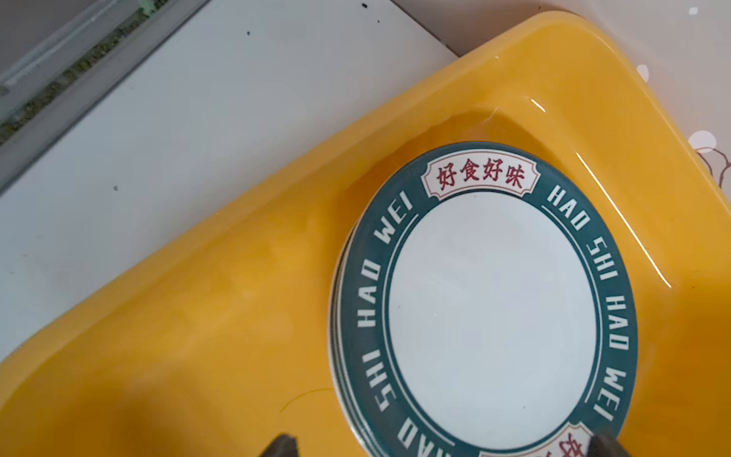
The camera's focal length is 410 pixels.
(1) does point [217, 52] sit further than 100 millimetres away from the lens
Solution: Yep
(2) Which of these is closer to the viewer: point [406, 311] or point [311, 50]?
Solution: Point [406, 311]
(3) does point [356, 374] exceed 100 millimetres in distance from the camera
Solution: Yep
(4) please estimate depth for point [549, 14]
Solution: 223 millimetres
